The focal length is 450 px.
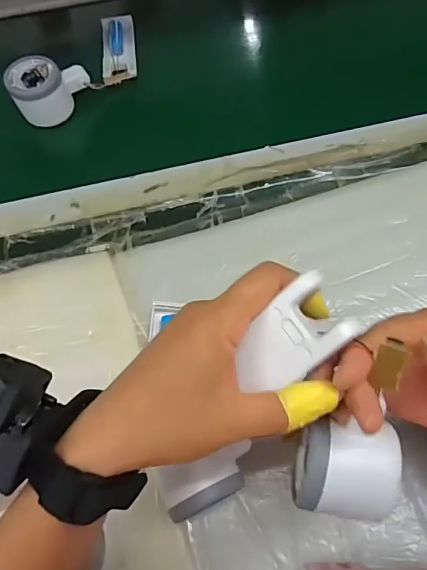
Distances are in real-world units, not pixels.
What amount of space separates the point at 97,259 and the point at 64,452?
0.858ft

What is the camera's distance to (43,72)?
510mm

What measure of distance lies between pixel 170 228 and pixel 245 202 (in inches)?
3.28

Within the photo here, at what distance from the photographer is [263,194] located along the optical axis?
482mm

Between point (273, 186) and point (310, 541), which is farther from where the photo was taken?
point (273, 186)

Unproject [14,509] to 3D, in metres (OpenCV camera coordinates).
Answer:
(-0.103, 0.117, 0.250)

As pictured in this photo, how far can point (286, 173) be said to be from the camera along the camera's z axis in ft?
1.573

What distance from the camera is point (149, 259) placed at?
1.485 ft

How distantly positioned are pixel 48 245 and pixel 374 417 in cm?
37.5

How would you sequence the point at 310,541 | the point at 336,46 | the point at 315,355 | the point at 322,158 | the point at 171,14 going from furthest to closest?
1. the point at 171,14
2. the point at 336,46
3. the point at 322,158
4. the point at 310,541
5. the point at 315,355

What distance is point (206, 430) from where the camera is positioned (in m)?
0.218

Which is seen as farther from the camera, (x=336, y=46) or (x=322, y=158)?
(x=336, y=46)

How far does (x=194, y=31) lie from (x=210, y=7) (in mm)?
50

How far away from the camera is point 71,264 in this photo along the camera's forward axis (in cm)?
46.1

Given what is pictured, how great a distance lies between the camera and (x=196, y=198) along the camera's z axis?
482 mm

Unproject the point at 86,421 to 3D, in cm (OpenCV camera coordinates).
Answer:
(-6.2, 6.7, 23.3)

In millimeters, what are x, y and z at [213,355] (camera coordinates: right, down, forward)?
(1, 34, 220)

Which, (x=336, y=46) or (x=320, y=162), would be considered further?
(x=336, y=46)

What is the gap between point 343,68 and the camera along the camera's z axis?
2.355 feet

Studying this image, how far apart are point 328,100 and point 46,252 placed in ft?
1.744

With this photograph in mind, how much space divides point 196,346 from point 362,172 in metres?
0.335

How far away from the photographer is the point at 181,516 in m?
0.330

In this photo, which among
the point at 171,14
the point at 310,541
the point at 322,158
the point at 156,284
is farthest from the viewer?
the point at 171,14
